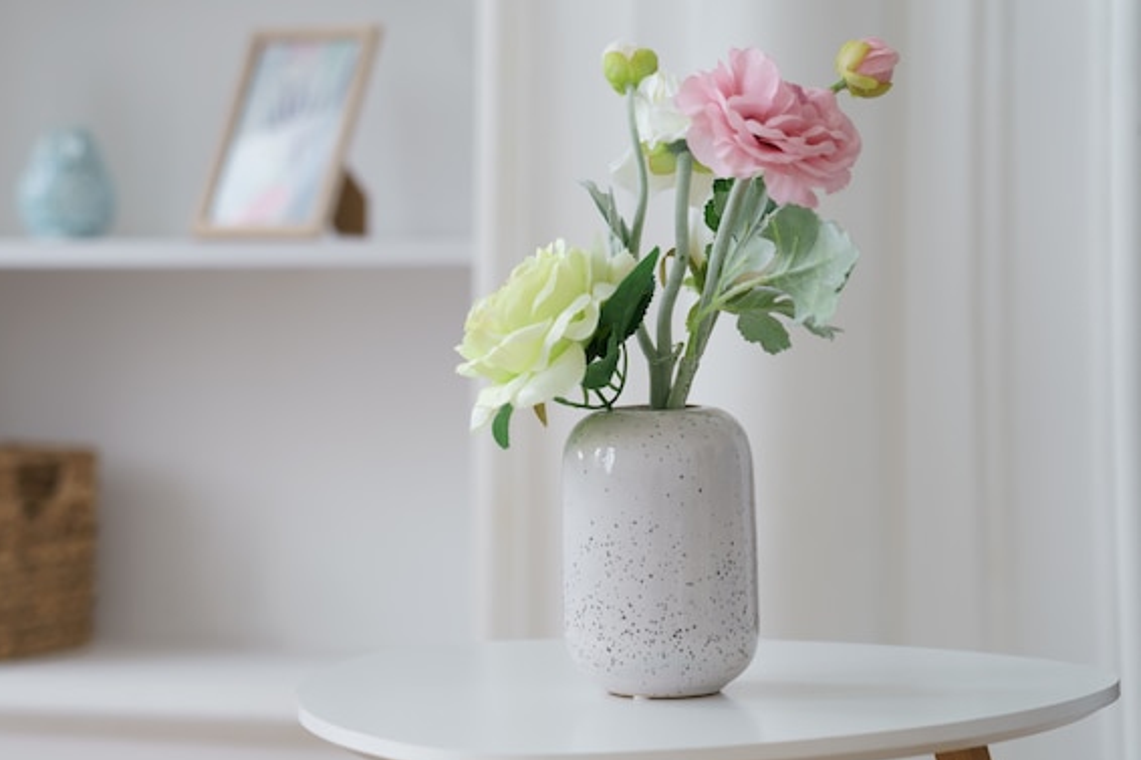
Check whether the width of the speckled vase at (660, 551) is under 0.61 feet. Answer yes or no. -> yes
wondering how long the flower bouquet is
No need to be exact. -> about 1 foot
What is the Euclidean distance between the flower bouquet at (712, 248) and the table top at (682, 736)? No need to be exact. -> about 1 foot
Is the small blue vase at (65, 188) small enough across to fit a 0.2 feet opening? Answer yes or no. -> no
